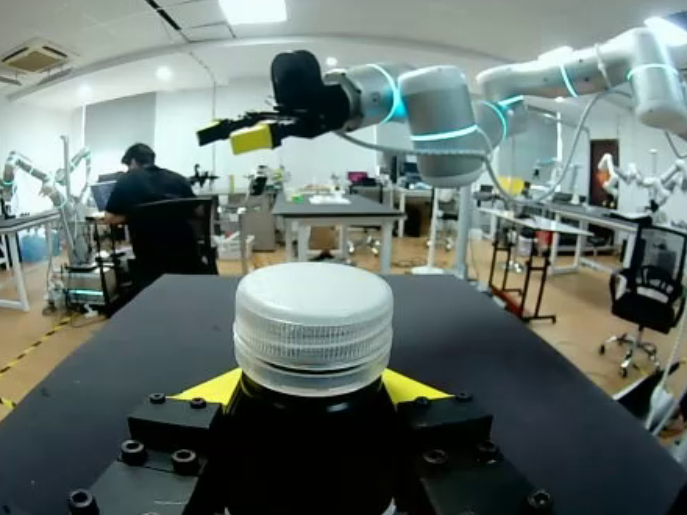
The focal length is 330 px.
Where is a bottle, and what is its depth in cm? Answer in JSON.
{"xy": [311, 468], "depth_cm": 7.8}
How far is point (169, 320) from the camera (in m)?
0.51
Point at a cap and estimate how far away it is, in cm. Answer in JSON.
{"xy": [314, 323], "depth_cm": 7.9}
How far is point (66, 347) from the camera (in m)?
1.69
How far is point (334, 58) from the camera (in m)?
3.29
